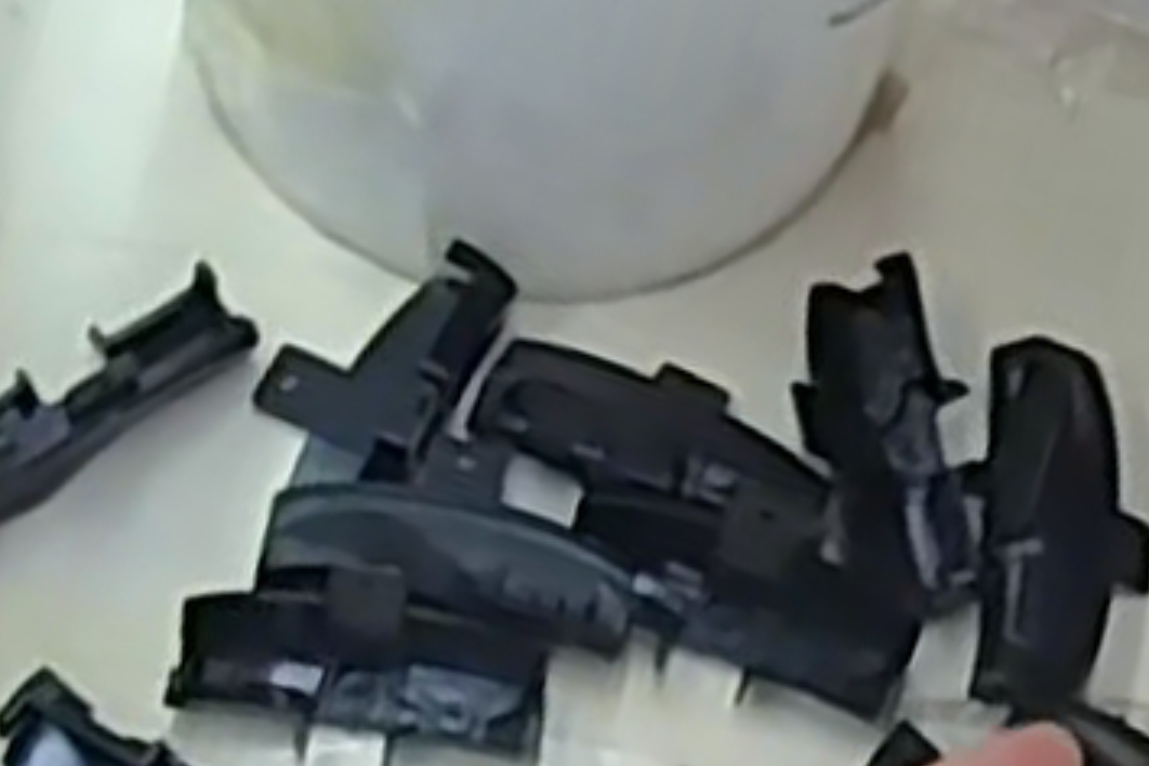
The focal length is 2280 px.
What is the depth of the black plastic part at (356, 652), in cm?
25.2
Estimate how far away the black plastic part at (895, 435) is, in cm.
26.4
